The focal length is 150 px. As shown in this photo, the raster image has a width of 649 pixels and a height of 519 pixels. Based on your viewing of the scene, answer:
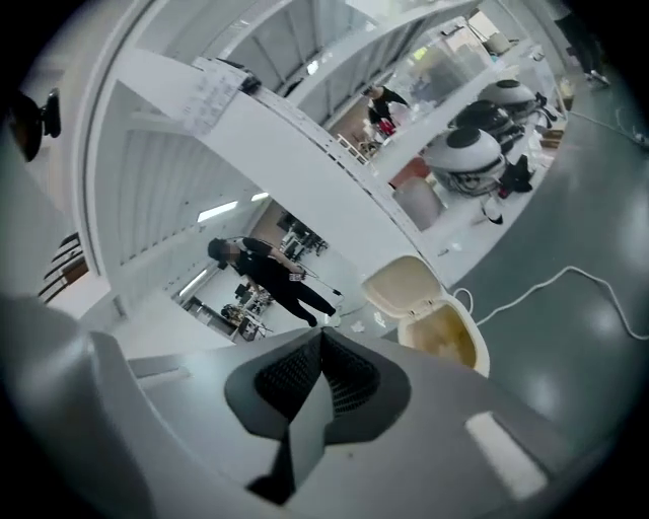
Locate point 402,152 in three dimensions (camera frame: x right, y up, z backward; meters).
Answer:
(0.275, 0.368, -0.447)

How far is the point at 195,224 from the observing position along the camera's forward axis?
2741 millimetres

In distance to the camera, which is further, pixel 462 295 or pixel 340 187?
pixel 462 295

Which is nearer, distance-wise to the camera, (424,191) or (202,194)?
(424,191)

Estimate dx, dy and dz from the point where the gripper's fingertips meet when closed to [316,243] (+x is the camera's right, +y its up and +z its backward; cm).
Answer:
(-24.2, 47.4, -494.7)

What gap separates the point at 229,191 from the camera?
3.174 m

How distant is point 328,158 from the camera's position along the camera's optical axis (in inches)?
15.78

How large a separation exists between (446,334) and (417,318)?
12.3cm

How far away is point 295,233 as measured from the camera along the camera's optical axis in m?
5.184

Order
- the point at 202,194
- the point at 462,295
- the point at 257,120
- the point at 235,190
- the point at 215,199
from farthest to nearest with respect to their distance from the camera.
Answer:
1. the point at 235,190
2. the point at 215,199
3. the point at 202,194
4. the point at 462,295
5. the point at 257,120

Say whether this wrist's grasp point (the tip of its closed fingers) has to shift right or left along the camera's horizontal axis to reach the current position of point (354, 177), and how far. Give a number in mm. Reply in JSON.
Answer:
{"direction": "right", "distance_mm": 104}

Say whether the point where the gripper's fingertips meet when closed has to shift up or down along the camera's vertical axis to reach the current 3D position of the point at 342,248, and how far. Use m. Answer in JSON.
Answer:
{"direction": "up", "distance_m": 0.079}

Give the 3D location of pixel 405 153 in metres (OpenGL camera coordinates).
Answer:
(0.286, 0.365, -0.446)

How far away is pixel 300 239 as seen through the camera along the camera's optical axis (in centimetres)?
528.1

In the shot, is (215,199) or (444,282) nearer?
(444,282)

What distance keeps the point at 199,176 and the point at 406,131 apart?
9.803 ft

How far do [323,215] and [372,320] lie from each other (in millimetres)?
1855

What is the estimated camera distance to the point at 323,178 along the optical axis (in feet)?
1.396

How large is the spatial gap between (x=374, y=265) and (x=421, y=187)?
1.583 ft

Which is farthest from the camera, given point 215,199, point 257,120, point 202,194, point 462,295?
point 215,199

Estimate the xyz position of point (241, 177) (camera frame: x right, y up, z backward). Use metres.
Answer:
(-2.001, 1.908, -3.218)

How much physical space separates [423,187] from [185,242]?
4140mm

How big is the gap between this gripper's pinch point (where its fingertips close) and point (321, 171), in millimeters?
433

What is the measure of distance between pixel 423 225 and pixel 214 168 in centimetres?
323.9

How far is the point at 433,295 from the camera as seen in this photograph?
372 millimetres

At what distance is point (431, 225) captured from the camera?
0.702 meters

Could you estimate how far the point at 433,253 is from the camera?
63.7 cm
